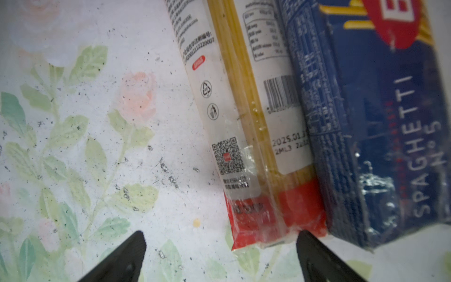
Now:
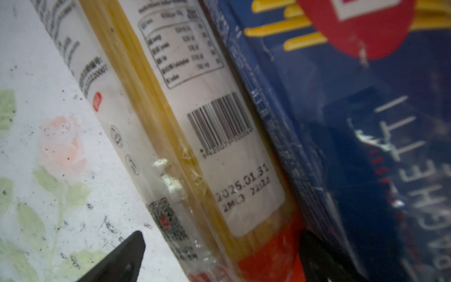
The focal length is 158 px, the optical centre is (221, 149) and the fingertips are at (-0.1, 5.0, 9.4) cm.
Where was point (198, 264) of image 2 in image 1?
[247, 191]
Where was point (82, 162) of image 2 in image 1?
[151, 111]
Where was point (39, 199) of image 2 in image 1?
[107, 137]
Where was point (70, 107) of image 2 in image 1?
[152, 66]
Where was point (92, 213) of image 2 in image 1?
[150, 154]
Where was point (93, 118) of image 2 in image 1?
[169, 77]
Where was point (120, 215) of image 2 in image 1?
[174, 158]
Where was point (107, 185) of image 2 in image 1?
[168, 132]
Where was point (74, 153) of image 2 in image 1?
[147, 102]
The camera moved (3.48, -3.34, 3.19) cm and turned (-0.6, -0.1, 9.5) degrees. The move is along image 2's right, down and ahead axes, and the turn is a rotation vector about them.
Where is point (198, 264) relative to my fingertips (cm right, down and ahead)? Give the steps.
Match in image 1: (247, 191)
Lens distortion: small
With the camera's turn undone = (247, 191) rotated by (0.6, 0.1, -9.5) degrees = (254, 184)
Parallax in y = 184 - 264 = -80 px
Pixels from centre = 184 - 149 = 35 px
Depth = (focal length * move down - pixels from centre * move ahead) / parallax = (158 * (-3.34) - 35 * 3.19) / (-80) = (-527.72 - 111.65) / (-80) = -639.37 / (-80) = 8.0 cm
Right of the camera ≈ -1.2 cm
Down from the camera ≈ 5.5 cm
From the fingertips = (right, down, depth) - fingertips = (-1.2, 5.5, 8.0) - (-0.1, 5.0, 9.4) = (-1.1, 0.5, -1.4) cm
Between the fingers? yes
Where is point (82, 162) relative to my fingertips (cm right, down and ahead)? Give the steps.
Match in image 1: (151, 111)
Lens distortion: small
With the camera's turn undone = (151, 111) rotated by (0.6, 0.1, -9.5) degrees = (146, 121)
Parallax in x = 146 - 82 = 64 px
Pixels from centre = 146 - 221 = -75 px
Depth = (focal length * move right - pixels from centre * move ahead) / parallax = (158 * 3.48 - (-75) * 3.19) / 64 = (549.84 - (-239.25)) / 64 = 789.09 / 64 = 12.3 cm
Right of the camera = (x - centre x) * depth / focal length = (82 - 221) * 12.3 / 158 = -10.8 cm
Down from the camera = (y - centre y) * depth / focal length = (162 - 149) * 12.3 / 158 = 1.0 cm
From the fingertips = (right, down, depth) - fingertips = (-10.8, 1.0, 12.3) - (-0.1, 5.0, 9.4) = (-10.7, -4.0, 2.9) cm
Between the fingers? no
